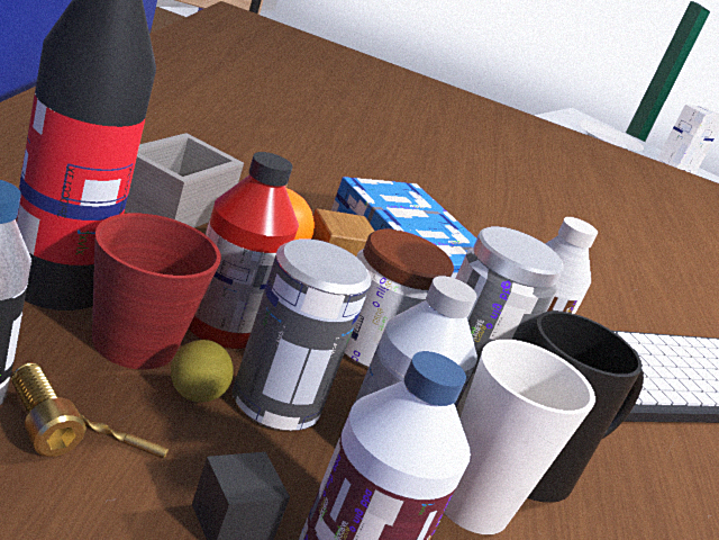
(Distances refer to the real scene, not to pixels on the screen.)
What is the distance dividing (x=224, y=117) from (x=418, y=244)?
0.494m

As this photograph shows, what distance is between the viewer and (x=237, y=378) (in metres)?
0.614

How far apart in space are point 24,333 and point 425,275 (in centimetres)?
29.6

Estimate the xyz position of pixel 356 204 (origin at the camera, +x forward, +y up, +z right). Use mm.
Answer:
(888, 67, -3)

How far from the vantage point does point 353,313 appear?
575 mm

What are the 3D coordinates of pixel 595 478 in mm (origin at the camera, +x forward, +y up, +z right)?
(686, -162, 184)

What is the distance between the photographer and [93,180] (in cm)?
60.2

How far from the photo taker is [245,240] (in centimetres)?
63.3

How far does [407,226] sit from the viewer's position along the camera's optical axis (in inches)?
33.45

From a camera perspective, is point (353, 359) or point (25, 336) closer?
point (25, 336)

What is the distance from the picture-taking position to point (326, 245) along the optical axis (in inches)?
23.68

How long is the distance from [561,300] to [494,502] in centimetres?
23.8

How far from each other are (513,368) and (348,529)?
0.181 meters

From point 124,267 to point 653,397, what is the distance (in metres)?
0.494

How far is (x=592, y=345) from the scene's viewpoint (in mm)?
659

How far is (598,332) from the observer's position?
2.145 feet

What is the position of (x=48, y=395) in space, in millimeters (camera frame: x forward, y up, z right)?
(525, -76, -187)

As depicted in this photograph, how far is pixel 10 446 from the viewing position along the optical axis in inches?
20.21

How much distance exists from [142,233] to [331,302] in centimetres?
16.9
